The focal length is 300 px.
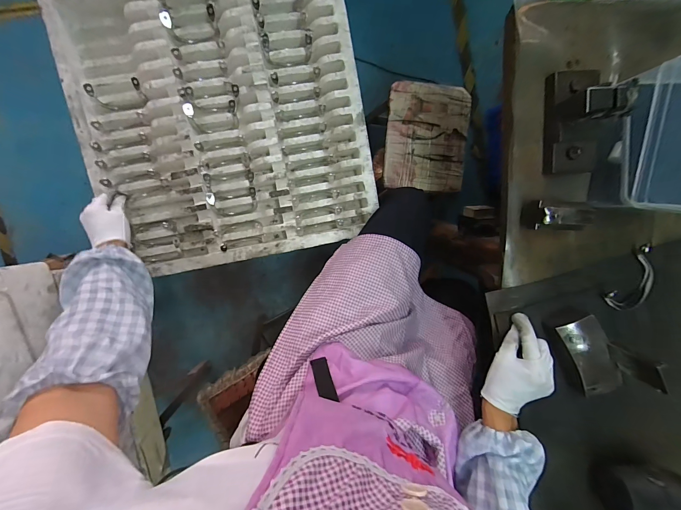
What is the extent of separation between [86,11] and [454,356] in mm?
962

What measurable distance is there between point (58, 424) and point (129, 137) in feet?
1.844

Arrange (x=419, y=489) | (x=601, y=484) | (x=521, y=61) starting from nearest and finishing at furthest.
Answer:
1. (x=419, y=489)
2. (x=521, y=61)
3. (x=601, y=484)

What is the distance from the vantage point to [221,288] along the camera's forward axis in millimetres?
1221

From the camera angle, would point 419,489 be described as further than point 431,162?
No

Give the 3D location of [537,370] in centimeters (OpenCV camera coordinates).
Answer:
(26.4, 15.4, 40.6)

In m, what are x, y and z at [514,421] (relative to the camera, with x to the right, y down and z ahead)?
(0.250, 0.240, 0.436)

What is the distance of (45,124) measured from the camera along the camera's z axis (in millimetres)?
1203

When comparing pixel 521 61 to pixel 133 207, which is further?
pixel 133 207

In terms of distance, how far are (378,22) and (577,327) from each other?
127.9 cm

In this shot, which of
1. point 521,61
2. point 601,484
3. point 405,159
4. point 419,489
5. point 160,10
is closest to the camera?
point 419,489

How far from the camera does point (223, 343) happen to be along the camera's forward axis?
1.228 meters

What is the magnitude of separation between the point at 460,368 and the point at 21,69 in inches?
70.31

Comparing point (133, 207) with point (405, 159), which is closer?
point (133, 207)

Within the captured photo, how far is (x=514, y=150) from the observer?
0.424m

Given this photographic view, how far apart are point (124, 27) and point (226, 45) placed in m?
0.203

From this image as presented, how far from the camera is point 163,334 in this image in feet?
3.846

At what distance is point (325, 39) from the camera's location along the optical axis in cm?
60.2

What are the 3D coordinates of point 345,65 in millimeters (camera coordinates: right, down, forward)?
(9, -378, 605)

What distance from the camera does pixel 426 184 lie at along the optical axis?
32.32 inches

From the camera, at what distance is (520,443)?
392 millimetres

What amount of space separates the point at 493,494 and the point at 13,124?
1.819 metres

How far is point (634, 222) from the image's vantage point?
456 millimetres
